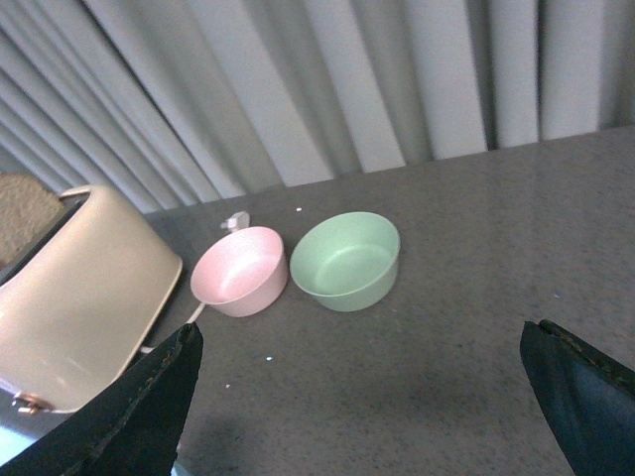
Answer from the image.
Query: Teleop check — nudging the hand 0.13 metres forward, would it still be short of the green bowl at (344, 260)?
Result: yes
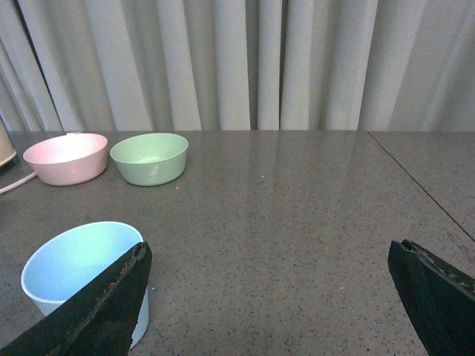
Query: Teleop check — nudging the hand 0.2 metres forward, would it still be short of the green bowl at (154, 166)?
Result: yes
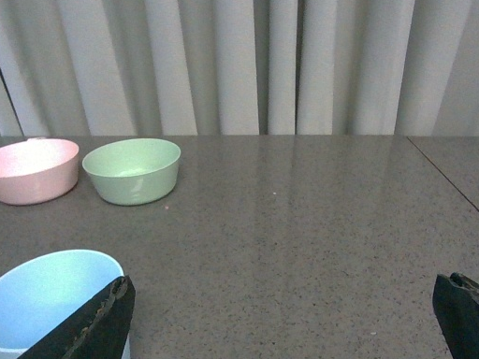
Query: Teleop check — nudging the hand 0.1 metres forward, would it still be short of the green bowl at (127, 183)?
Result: yes
